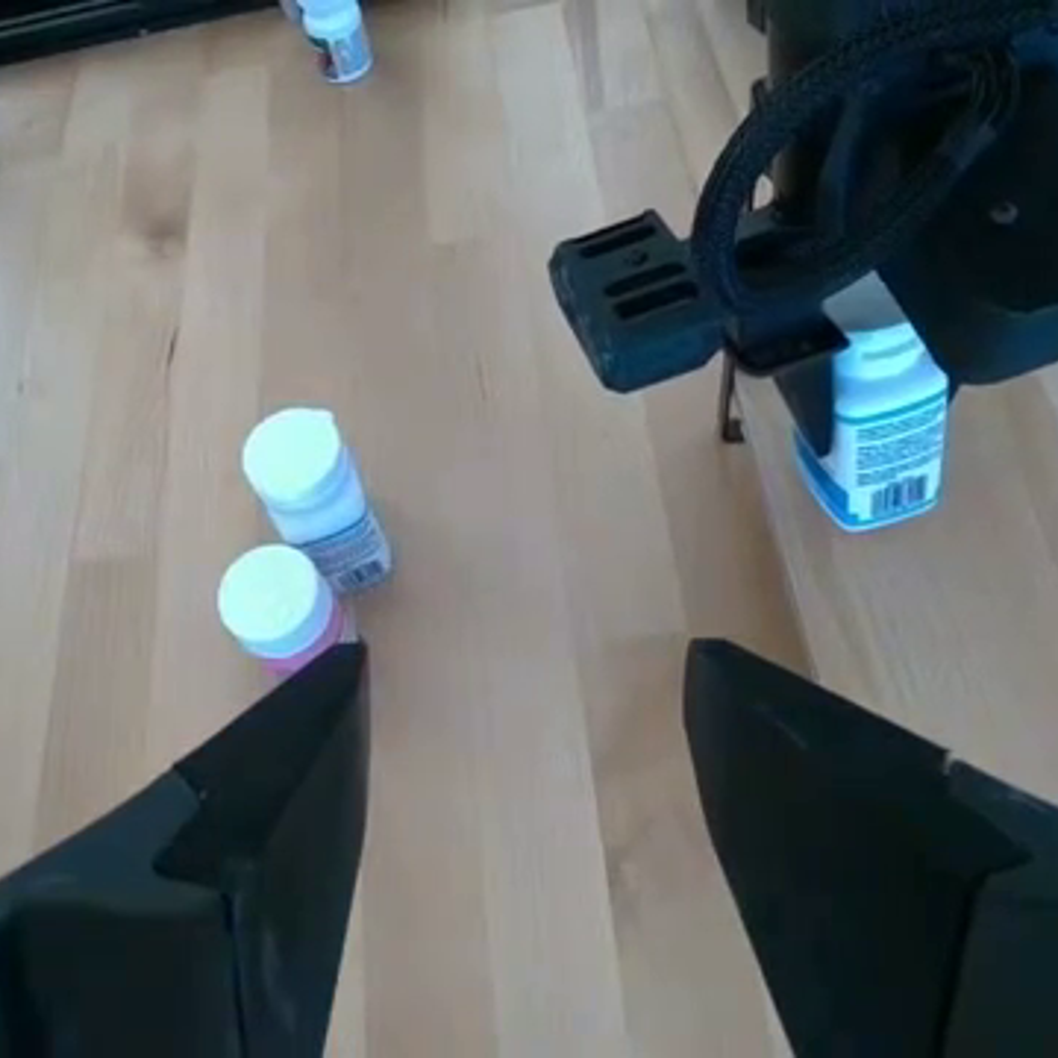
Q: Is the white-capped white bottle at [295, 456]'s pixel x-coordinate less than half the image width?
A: yes
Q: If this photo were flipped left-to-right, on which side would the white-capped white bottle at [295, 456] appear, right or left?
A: right
